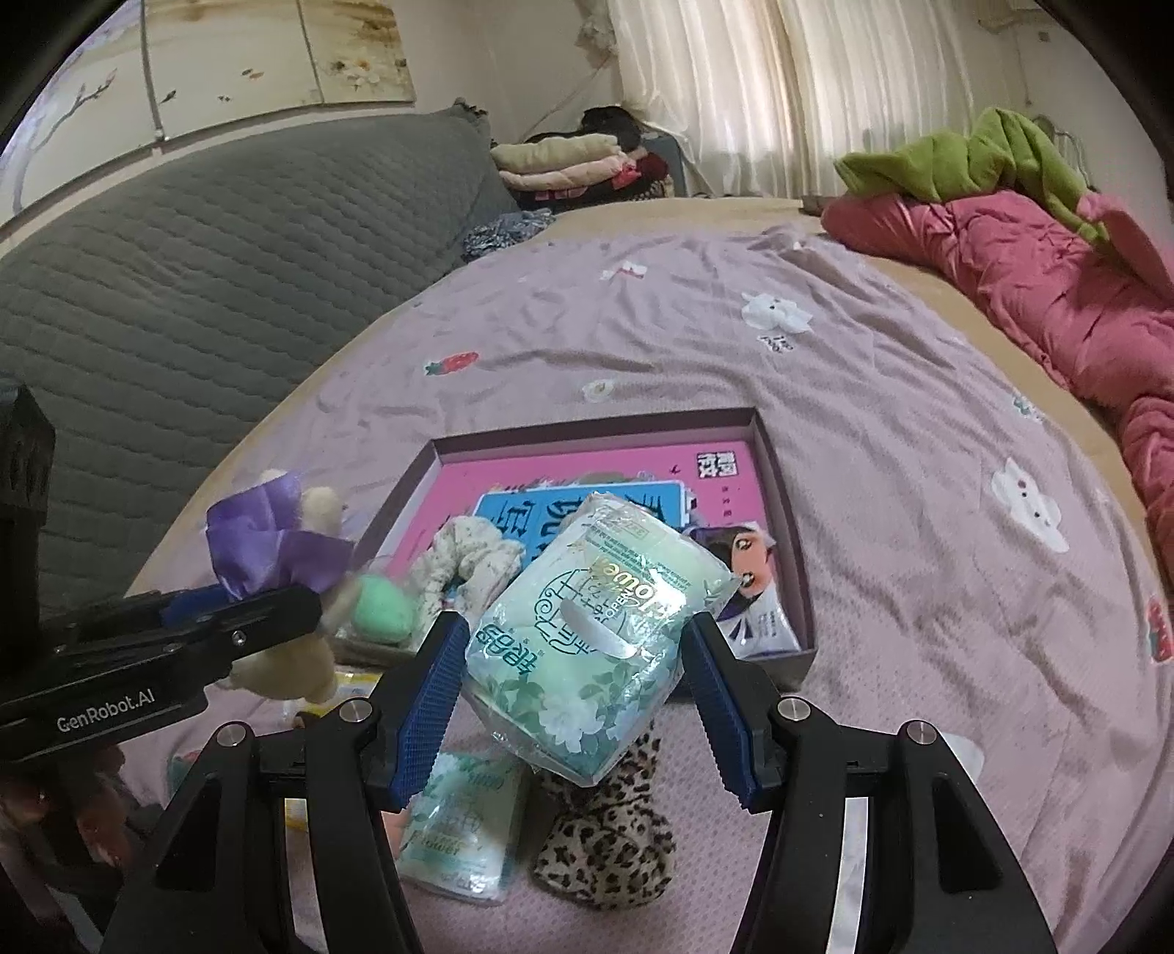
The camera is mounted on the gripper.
The vertical direction in the picture that takes the leopard-print scrunchie to the purple satin bow is up.
The way the tissue pack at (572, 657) must go, vertically in the frame, to land at the leopard-print scrunchie is down.
Which way the tissue pack moves to reach the purple satin bow, left or right in the image: left.
The side of the image the leopard-print scrunchie must move toward to reach the purple satin bow is the left.
